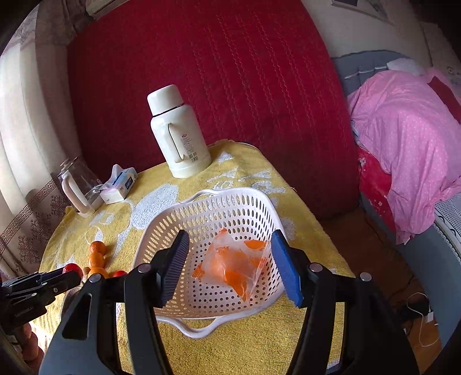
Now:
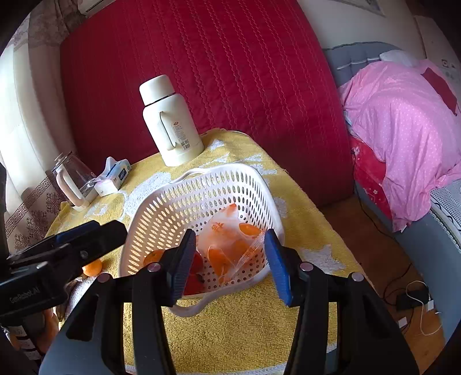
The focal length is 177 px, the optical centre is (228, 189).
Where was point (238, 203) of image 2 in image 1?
[247, 226]
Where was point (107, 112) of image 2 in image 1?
[114, 117]
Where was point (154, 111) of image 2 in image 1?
[162, 122]
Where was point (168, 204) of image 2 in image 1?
[178, 223]
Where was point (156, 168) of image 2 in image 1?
[163, 179]
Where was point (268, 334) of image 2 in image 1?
[271, 353]
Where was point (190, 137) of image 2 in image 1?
[198, 149]
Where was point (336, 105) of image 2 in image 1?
[343, 115]
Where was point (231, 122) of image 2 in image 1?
[239, 131]
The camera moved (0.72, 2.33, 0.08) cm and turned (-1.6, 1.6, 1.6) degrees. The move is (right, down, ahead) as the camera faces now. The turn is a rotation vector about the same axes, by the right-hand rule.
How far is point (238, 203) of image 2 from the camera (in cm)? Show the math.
Match in image 1: (247, 226)
Lens distortion: small
Corrected for the turn = (247, 226) rotated by (1.6, -1.6, -1.6) degrees = (243, 220)
Shift in y = 220 − 203 = 17 px
Pixels from centre = 220 − 189 = 31 px
Depth = (focal length × move down − pixels from centre × move ahead) / shift = (177 × 2.33 − 31 × 0.08) / 17 = (412.41 − 2.48) / 17 = 409.93 / 17 = 24.1 cm
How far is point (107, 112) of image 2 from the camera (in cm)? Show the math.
Match in image 1: (114, 117)
Lens distortion: too large to triangulate
Depth by eye ≈ 83.8 cm
